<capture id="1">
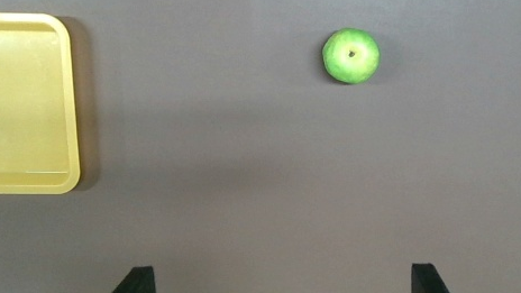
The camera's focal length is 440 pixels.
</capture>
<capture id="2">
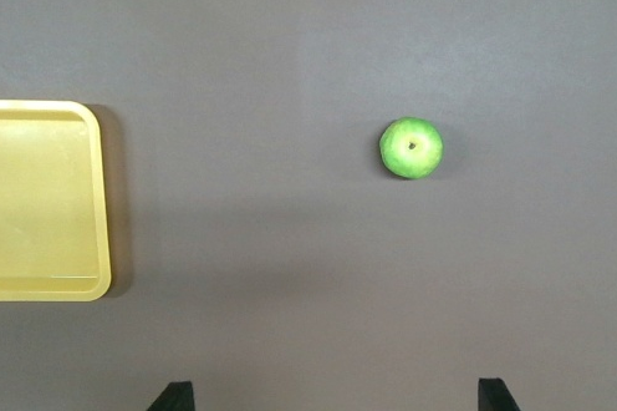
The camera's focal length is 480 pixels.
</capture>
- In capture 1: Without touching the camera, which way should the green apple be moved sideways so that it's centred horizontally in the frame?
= left
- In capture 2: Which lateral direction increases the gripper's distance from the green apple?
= left
